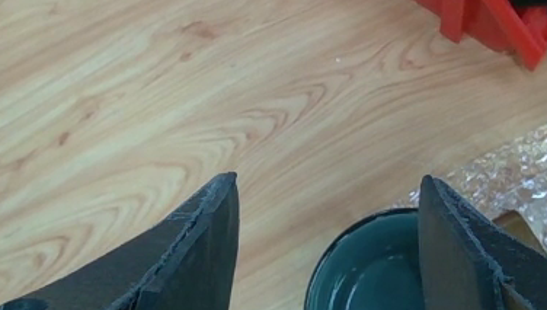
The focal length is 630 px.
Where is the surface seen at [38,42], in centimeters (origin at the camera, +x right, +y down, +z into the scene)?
(-16.4, -8.0, 45.4)

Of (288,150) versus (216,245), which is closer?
(216,245)

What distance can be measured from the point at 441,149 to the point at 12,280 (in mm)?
273

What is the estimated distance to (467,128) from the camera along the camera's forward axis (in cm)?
36.8

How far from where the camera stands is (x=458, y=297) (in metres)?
0.100

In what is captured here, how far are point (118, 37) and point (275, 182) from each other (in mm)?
156

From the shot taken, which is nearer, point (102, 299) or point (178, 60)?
point (102, 299)

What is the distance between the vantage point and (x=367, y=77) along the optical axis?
391 mm

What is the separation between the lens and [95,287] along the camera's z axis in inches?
3.38

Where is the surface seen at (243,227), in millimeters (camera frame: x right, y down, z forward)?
(-17, 43, 382)

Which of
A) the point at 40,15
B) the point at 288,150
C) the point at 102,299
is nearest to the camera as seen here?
the point at 102,299

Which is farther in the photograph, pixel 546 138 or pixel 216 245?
pixel 546 138

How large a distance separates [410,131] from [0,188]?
26.6 centimetres

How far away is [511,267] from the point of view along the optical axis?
0.090 meters

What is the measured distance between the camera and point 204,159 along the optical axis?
400 mm

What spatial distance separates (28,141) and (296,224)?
0.625 ft

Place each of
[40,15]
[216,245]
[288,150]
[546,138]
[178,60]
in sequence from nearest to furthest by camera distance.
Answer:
[216,245] → [546,138] → [288,150] → [178,60] → [40,15]

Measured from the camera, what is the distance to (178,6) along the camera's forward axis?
17.25 inches

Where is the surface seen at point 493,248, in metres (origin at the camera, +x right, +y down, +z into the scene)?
(0.035, 0.015, 0.097)

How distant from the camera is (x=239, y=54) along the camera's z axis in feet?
1.365

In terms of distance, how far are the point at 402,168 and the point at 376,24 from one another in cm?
9.8

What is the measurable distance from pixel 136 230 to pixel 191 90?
95mm

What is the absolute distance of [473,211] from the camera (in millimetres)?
116
